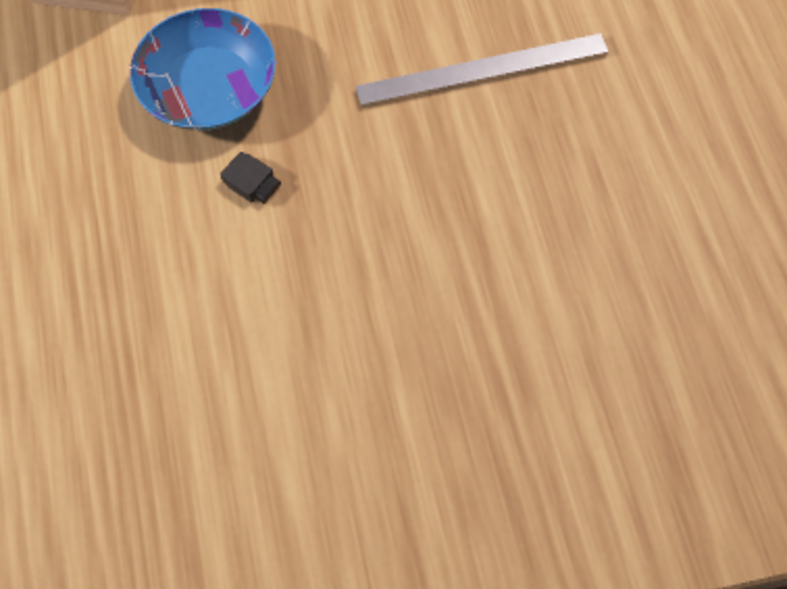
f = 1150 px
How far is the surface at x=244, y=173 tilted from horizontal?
1°
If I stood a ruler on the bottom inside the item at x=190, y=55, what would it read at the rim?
1.8 cm
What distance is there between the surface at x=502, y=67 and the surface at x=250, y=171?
15.6 cm
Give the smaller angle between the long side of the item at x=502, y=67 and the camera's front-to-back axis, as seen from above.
76°
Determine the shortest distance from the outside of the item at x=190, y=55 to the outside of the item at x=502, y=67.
4.7 cm
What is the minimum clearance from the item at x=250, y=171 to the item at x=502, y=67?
6.5 cm
